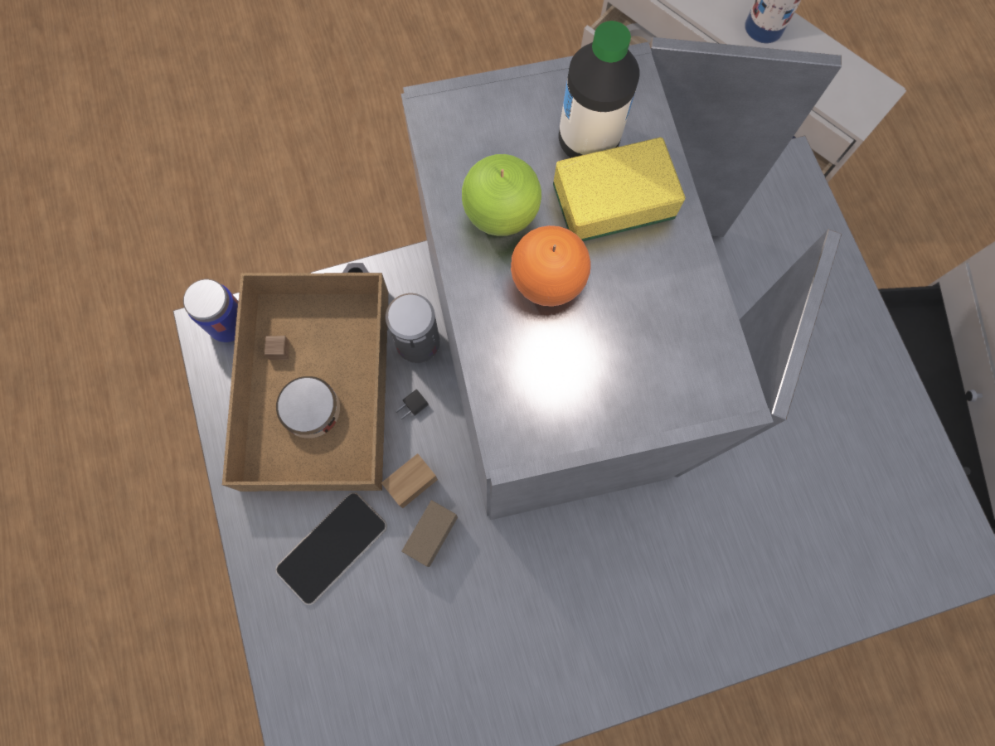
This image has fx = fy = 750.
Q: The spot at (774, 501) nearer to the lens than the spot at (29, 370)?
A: yes
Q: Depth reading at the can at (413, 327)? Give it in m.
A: 0.994 m
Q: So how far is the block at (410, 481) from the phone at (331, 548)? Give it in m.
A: 0.145 m
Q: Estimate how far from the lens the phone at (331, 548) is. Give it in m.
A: 1.028 m
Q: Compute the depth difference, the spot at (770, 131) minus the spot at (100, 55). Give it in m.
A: -1.349 m
